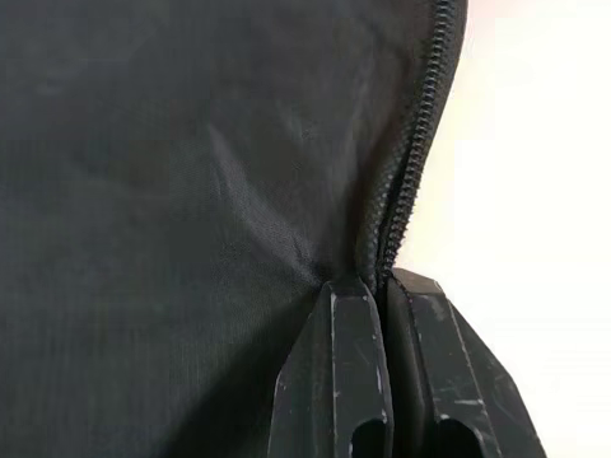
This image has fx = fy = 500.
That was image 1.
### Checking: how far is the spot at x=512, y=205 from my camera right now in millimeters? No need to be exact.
111

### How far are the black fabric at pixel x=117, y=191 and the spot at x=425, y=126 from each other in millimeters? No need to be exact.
71

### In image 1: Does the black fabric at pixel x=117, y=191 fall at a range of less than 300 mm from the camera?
Yes

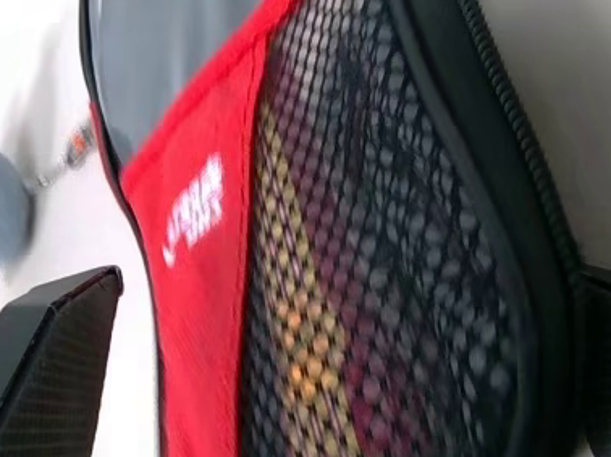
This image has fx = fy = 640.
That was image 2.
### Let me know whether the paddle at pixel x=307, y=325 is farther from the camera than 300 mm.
No

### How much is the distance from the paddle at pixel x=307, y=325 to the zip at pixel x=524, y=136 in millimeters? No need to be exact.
48

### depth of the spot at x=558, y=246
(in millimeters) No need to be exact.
85

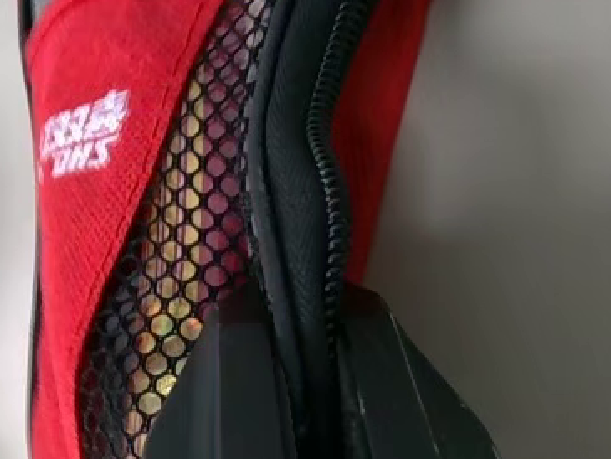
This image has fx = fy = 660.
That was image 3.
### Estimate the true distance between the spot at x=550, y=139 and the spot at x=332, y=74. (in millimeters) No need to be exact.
33

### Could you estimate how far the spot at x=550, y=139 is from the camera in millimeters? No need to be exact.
100

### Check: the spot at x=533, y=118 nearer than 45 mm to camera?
No

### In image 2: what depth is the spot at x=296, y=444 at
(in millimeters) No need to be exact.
113

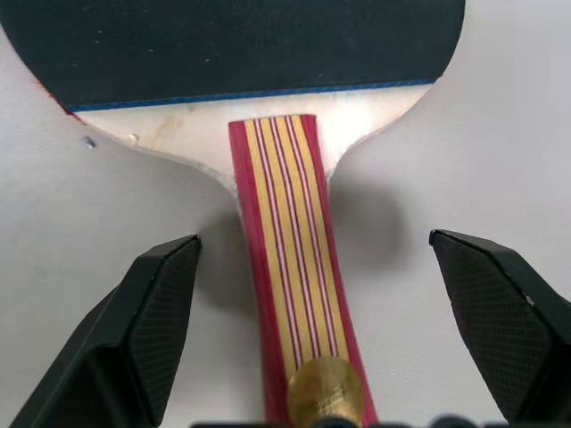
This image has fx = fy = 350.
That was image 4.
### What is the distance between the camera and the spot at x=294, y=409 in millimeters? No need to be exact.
75

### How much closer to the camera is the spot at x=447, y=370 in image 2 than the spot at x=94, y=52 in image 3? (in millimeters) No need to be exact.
42

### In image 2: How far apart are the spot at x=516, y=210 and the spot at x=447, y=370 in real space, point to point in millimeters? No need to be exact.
23

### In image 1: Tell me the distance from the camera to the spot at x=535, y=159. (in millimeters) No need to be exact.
116

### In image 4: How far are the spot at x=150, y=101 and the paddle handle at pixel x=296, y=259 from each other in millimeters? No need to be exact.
62

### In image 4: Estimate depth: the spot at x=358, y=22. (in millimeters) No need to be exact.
114

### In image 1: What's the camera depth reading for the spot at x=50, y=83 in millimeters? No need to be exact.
136

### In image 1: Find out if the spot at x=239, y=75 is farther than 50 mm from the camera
Yes

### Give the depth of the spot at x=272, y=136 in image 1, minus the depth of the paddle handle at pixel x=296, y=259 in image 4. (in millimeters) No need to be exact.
27

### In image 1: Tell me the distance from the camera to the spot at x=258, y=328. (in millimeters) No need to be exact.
96

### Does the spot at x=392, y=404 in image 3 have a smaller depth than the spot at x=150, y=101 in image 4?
Yes

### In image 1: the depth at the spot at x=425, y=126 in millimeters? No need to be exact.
99

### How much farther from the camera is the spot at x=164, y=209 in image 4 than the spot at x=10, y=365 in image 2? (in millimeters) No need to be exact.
42

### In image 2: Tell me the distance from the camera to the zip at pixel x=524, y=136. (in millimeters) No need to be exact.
91

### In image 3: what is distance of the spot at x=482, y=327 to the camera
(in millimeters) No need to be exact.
98

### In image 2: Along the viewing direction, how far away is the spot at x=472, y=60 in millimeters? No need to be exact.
96

